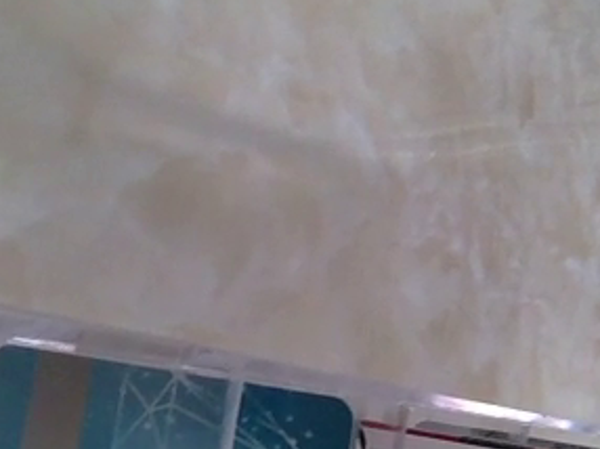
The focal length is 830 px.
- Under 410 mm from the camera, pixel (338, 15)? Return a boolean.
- true
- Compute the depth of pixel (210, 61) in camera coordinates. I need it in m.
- 0.166 m
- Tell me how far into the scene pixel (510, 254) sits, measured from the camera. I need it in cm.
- 27.8 cm
